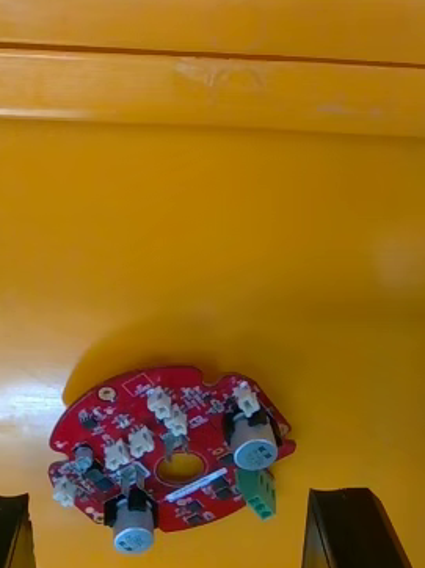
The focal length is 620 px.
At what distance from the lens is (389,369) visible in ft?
0.797

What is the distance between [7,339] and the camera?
0.754 feet

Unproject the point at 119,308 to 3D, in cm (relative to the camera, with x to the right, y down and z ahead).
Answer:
(-3.4, 0.9, 22.5)

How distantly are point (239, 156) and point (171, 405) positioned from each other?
9.2 centimetres

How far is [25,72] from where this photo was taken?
12.6 cm

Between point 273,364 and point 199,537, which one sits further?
point 199,537

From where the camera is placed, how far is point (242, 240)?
216 millimetres

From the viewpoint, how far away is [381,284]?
22.6 cm

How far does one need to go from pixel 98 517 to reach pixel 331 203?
156mm

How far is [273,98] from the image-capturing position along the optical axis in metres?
0.131

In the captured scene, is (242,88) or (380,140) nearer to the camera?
(242,88)

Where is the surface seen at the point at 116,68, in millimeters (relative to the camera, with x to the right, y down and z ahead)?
(-20, -46, 126)

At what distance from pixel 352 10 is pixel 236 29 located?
2.4 centimetres

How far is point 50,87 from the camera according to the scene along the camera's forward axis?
0.128m

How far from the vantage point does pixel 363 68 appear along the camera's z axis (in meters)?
0.129

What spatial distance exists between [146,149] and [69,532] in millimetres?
174

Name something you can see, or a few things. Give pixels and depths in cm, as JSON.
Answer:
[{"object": "round red circuit board", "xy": [168, 449], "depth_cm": 23.9}]

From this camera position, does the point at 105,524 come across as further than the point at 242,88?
Yes
